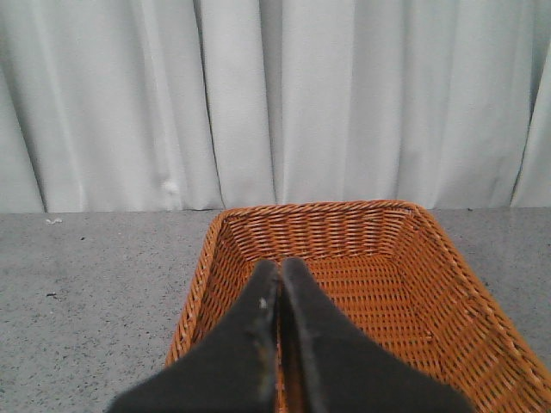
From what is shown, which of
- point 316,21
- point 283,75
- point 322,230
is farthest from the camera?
point 283,75

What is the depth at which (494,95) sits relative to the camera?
544 millimetres

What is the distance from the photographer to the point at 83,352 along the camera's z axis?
0.389 meters

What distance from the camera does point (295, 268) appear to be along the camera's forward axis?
0.350 ft

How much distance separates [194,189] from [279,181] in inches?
5.02

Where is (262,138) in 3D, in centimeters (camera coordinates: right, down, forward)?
(-1.9, -7.0, 59.2)

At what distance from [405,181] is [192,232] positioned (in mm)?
321

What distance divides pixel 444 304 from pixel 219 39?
40.2 cm

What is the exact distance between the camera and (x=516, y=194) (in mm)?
617

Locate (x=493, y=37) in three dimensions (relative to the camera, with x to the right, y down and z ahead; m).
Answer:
(0.262, -0.183, 0.517)

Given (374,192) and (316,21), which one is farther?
(374,192)

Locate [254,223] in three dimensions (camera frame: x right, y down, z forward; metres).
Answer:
(-0.025, 0.039, 0.492)

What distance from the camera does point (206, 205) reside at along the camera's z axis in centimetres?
64.4

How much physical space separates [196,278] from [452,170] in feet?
1.319

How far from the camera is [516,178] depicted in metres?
0.605

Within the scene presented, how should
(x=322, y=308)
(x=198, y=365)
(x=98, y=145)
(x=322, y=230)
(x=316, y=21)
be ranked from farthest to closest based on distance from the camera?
(x=98, y=145), (x=316, y=21), (x=322, y=230), (x=322, y=308), (x=198, y=365)

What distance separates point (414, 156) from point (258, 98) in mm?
244

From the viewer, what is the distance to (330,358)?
0.066 meters

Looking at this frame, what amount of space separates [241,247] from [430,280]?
207 mm

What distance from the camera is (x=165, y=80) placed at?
55.4 cm

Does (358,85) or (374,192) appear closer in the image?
(358,85)

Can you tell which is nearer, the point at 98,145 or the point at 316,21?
the point at 316,21

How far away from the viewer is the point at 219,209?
65.0cm
